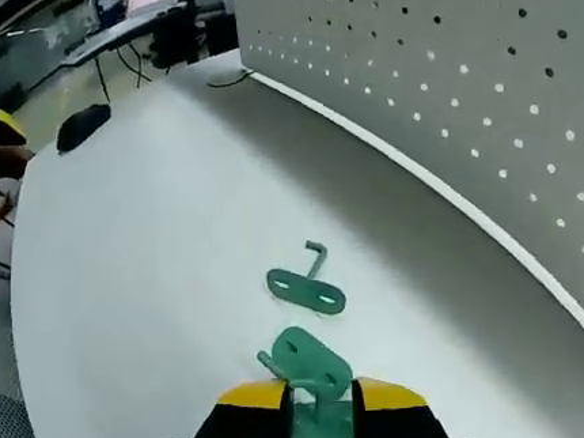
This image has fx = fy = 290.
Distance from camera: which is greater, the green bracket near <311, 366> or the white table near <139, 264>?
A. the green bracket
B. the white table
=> B.
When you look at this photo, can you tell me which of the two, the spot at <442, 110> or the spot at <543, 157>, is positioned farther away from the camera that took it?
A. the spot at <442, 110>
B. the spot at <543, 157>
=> A.
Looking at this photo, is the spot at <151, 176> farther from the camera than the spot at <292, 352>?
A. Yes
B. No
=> A.
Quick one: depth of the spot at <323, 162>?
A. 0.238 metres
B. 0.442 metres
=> A.
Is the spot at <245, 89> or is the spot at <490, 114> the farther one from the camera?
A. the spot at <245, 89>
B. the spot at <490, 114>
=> A.
